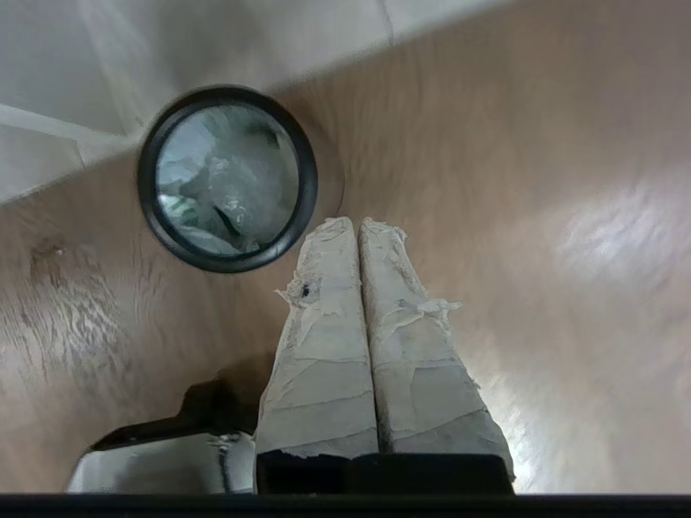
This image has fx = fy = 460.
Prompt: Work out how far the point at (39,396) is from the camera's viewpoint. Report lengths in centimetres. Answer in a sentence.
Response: In camera coordinates, the point at (39,396) has a depth of 90.8 cm.

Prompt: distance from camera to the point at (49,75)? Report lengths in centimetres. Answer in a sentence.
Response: The estimated depth of the point at (49,75) from the camera is 65.4 cm.

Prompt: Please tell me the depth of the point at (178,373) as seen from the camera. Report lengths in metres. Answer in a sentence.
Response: In camera coordinates, the point at (178,373) has a depth of 0.884 m.

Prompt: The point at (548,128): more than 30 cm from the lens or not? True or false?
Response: True.

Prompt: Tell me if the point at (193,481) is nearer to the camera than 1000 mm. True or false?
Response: True.

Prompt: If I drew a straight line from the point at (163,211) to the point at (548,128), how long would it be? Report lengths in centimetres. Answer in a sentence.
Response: In the real scene, the point at (163,211) and the point at (548,128) are separated by 63.4 cm, point to point.

